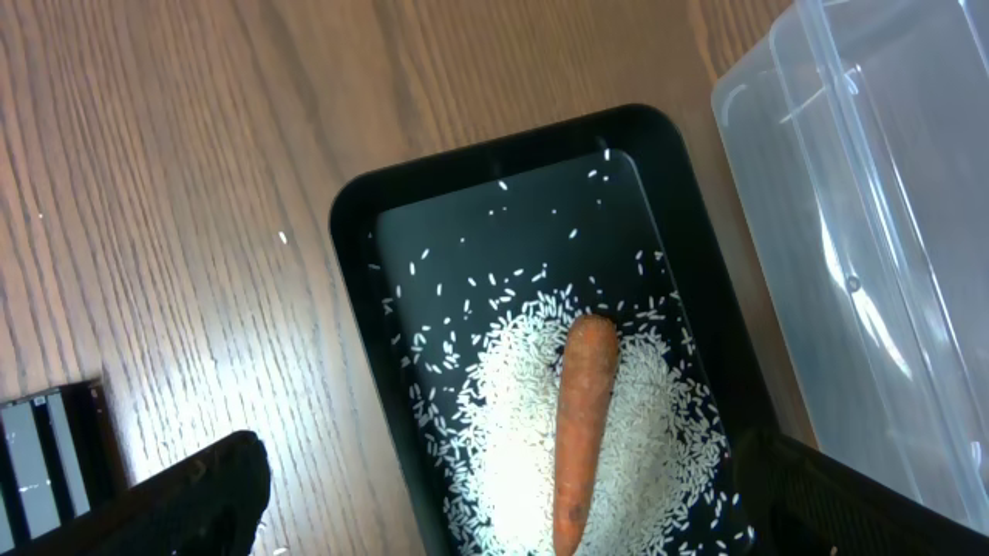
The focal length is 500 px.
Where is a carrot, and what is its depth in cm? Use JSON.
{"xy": [584, 417], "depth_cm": 25.9}
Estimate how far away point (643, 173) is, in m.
0.295
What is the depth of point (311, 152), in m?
0.278
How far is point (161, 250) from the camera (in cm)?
26.3
